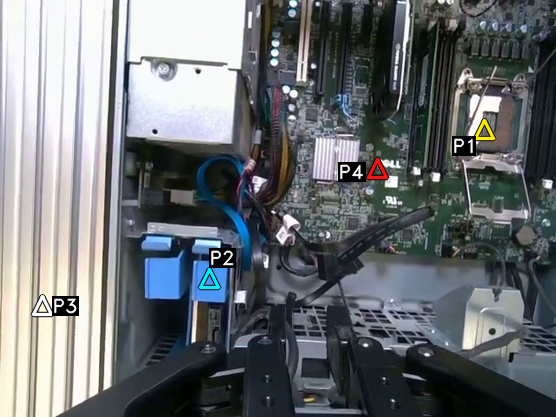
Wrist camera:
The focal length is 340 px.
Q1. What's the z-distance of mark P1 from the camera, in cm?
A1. roughly 34.4 centimetres

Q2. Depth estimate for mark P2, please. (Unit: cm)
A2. roughly 21.5 centimetres

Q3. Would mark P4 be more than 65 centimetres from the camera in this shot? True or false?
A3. false

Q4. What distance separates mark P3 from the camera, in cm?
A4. roughly 36.9 centimetres

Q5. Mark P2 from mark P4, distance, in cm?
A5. roughly 21.2 centimetres

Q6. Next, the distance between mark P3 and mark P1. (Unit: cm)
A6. roughly 50.2 centimetres

